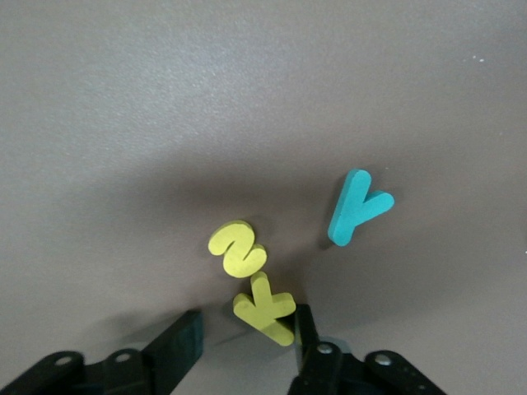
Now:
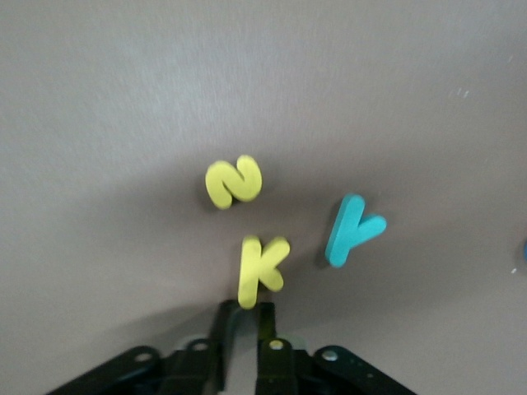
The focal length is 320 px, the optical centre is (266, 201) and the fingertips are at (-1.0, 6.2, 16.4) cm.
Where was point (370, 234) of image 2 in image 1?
[377, 210]
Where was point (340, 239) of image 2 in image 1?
[344, 216]
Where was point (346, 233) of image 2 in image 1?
[350, 210]
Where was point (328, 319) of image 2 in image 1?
[332, 304]
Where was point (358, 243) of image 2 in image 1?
[364, 220]
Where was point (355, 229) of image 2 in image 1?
[360, 205]
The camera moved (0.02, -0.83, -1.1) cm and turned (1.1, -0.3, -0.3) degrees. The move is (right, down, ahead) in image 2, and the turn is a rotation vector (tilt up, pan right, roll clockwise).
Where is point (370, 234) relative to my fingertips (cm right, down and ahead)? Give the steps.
In image 1: (377, 210)
Lens distortion: small
Corrected for the turn = (377, 210) rotated by (-1.1, 0.3, 0.3) degrees = (379, 217)
Disparity in y = 217 − 234 = -17 px
Pixels from centre = 217 − 201 = 16 px
Depth = (focal length × move down − pixels from centre × move ahead) / disparity = (320 × (-0.83) − 16 × (-1.1)) / (-17) = (-265.6 − (-17.6)) / (-17) = -248 / (-17) = 14.6 cm
Right of the camera = (x − centre x) × depth / focal length = (370 − 266) × 14.6 / 320 = 4.7 cm
Down from the camera = (y − centre y) × depth / focal length = (234 − 201) × 14.6 / 320 = 1.5 cm
Offset = (right, down, depth) − fingertips = (4.7, 1.5, 14.6) − (-1.0, 6.2, 16.4) = (5.7, -4.7, -1.8) cm
Would closing now pinch that exact spot? no
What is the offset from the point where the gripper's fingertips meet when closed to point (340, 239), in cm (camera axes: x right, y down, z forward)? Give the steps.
In image 1: (344, 216)
Lens distortion: small
Corrected for the turn = (344, 216) rotated by (-1.1, 0.3, 0.3) degrees = (346, 223)
Disparity in y = 223 − 239 = -16 px
Pixels from centre = 223 − 201 = 22 px
Depth = (focal length × move down − pixels from centre × move ahead) / disparity = (320 × (-0.83) − 22 × (-1.1)) / (-16) = (-265.6 − (-24.2)) / (-16) = -241.4 / (-16) = 15.1 cm
Right of the camera = (x − centre x) × depth / focal length = (340 − 266) × 15.1 / 320 = 3.5 cm
Down from the camera = (y − centre y) × depth / focal length = (239 − 201) × 15.1 / 320 = 1.8 cm
Offset = (right, down, depth) − fingertips = (3.5, 1.8, 15.1) − (-1.0, 6.2, 16.4) = (4.5, -4.4, -1.3) cm
Would closing now pinch that exact spot? no
